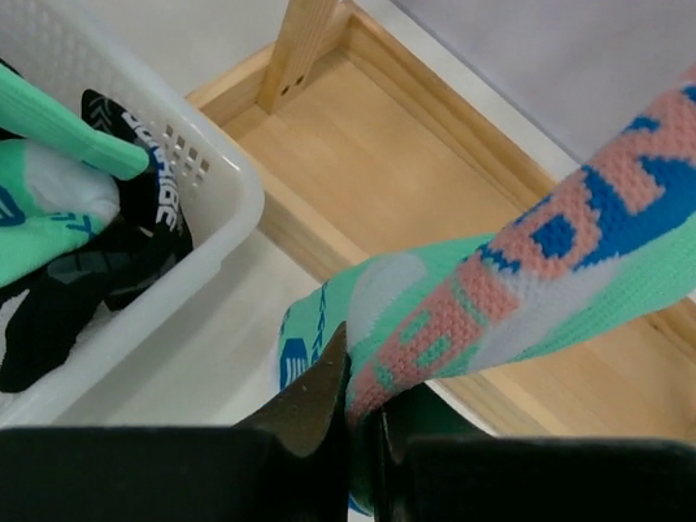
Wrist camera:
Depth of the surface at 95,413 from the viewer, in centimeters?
The camera is 31.9cm from the surface at 95,413.
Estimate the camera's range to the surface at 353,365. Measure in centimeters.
10.7cm.
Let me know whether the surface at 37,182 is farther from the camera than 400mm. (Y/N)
N
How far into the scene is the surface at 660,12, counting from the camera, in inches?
The surface at 660,12 sits about 19.1in away.
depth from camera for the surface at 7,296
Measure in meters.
It's 0.256m away.
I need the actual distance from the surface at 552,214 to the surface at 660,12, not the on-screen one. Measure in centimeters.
My estimate is 55.3cm.
